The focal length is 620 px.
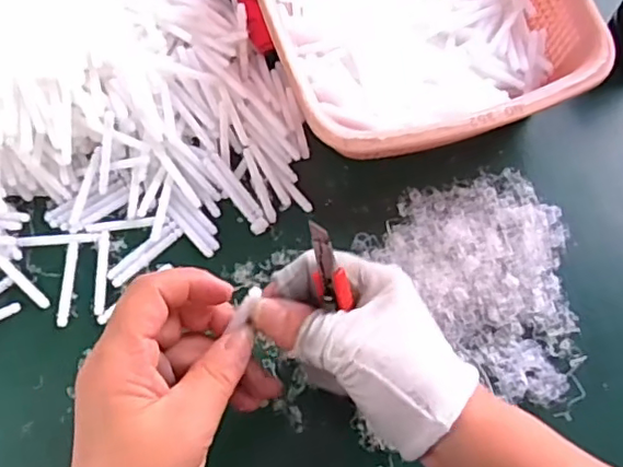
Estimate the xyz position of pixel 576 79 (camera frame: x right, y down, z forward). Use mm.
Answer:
(174, -102, 405)

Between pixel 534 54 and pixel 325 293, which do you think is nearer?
pixel 325 293

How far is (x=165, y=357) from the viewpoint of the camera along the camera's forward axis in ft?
1.028

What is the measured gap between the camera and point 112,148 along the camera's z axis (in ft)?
1.447

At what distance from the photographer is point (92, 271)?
1.391 ft

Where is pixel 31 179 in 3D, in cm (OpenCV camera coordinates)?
(-19.9, -3.9, 43.2)

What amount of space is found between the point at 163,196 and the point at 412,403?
23.6 centimetres

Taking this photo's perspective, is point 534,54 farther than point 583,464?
Yes

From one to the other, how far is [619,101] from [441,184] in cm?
16.5

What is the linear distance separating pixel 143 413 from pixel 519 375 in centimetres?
23.3

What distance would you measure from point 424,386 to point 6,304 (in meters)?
0.282

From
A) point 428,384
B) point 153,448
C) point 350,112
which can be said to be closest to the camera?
point 153,448

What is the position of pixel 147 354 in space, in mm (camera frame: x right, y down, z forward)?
(-74, 54, 278)

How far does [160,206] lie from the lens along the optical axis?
0.438 metres

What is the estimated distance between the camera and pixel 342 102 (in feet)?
1.391

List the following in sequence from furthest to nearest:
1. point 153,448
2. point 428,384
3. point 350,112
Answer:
1. point 350,112
2. point 428,384
3. point 153,448

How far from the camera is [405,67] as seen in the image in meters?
0.444

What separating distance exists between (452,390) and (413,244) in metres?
0.137

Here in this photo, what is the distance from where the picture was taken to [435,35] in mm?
456

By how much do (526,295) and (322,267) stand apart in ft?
0.567

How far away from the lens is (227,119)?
45.0cm

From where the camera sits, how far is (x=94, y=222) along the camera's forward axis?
0.435m
